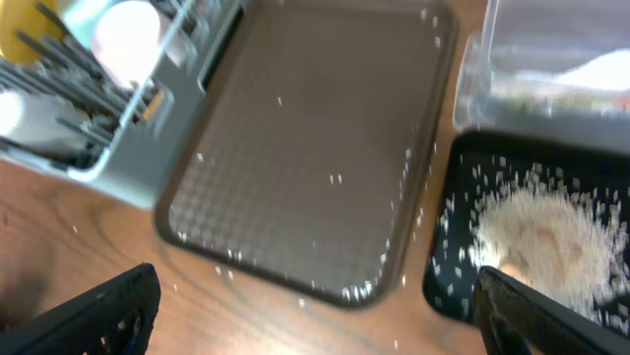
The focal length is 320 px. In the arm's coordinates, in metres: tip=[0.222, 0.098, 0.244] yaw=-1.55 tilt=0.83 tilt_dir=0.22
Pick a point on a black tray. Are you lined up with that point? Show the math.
Black tray: at (600, 168)
Spot straight below the gripper: (365, 300)
Offset right in the picture ~ 0.236 m
Offset up in the picture ~ 0.119 m
Picture right, in the arm's axes = (cos(yaw), sin(yaw)) = (cos(-1.55), sin(-1.55)) = (0.021, -1.000)
Picture up, in the arm's axes = (-sin(yaw), cos(yaw)) = (1.000, 0.021)
Move = offset right * picture right + offset up * picture up = 0.236 * (0.021, -1.000) + 0.119 * (1.000, 0.021) = (0.124, -0.234) m
New position = tip + move = (0.222, 0.098) + (0.124, -0.234) = (0.346, -0.136) m
Length of the move = sqrt(0.124**2 + (-0.234)**2) = 0.265 m
Lined up (within 0.02 m)? 0.265 >= 0.02, so no
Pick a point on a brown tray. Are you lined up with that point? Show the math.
Brown tray: at (287, 202)
Spot straight below the gripper: (365, 300)
Offset right in the picture ~ -0.084 m
Offset up in the picture ~ 0.106 m
Picture right, in the arm's axes = (cos(yaw), sin(yaw)) = (cos(-1.55), sin(-1.55)) = (0.021, -1.000)
Picture up, in the arm's axes = (-sin(yaw), cos(yaw)) = (1.000, 0.021)
Move = offset right * picture right + offset up * picture up = -0.084 * (0.021, -1.000) + 0.106 * (1.000, 0.021) = (0.104, 0.086) m
New position = tip + move = (0.222, 0.098) + (0.104, 0.086) = (0.326, 0.184) m
Length of the move = sqrt(0.104**2 + 0.086**2) = 0.135 m
Lined up (within 0.02 m)? 0.135 >= 0.02, so no
